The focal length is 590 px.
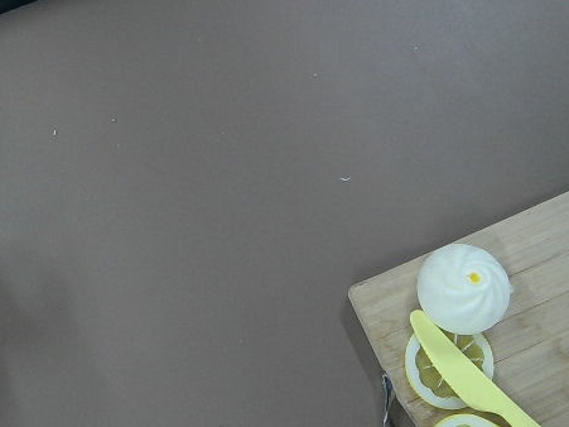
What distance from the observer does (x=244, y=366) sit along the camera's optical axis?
0.40 meters

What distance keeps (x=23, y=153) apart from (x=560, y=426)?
1.431 feet

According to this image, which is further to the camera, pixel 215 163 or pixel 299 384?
pixel 215 163

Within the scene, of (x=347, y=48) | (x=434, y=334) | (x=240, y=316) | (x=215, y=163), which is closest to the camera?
(x=434, y=334)

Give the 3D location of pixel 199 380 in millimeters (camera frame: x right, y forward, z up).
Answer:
(-58, 402, -115)

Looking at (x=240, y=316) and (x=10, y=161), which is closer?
(x=240, y=316)

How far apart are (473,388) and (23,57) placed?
1.434 feet

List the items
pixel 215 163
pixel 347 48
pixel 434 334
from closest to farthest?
pixel 434 334 → pixel 215 163 → pixel 347 48

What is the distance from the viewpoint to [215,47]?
1.625ft

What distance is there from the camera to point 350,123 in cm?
46.7

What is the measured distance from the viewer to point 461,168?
1.476 feet

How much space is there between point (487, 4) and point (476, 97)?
3.61 inches

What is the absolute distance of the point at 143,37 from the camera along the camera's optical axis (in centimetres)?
50.1

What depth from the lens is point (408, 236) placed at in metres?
0.43

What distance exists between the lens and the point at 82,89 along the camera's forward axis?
19.15 inches

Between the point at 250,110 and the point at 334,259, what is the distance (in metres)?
0.14

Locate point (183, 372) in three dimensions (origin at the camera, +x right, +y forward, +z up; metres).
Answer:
(-0.070, 0.405, -0.110)

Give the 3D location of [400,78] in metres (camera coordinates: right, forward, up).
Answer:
(0.094, 0.479, 0.109)

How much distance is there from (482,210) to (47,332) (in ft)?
1.08

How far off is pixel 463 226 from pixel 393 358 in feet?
0.38

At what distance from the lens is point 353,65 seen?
1.590ft

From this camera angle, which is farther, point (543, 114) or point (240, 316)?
point (543, 114)

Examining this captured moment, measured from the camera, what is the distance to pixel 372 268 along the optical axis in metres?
0.42
